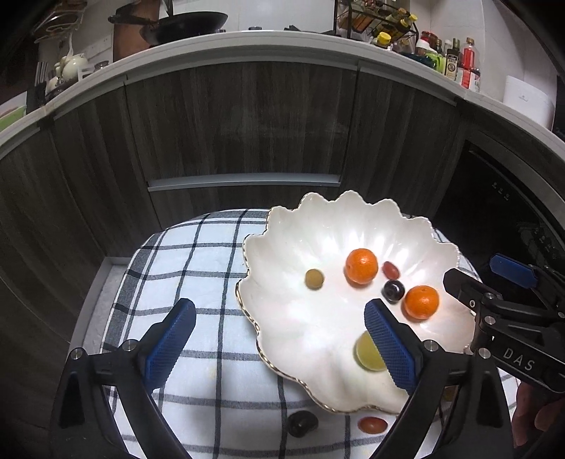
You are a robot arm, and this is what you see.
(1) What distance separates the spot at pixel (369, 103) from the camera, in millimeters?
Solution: 439
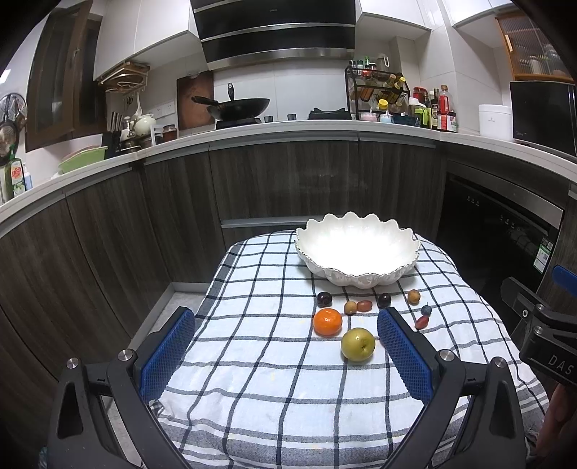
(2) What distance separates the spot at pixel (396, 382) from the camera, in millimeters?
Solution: 225
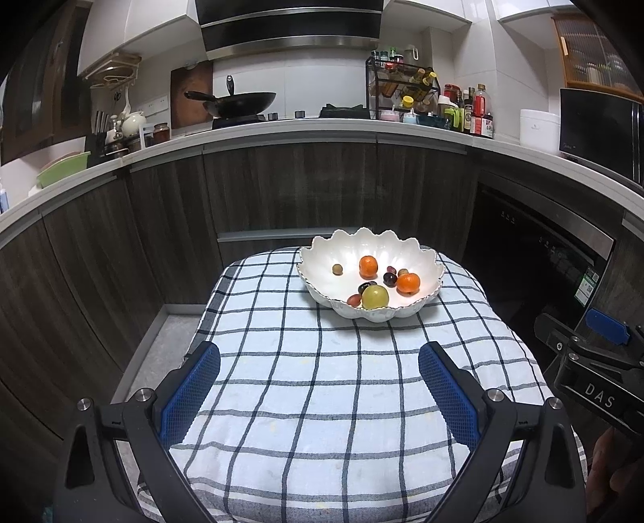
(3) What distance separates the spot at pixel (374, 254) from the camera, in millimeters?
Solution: 566
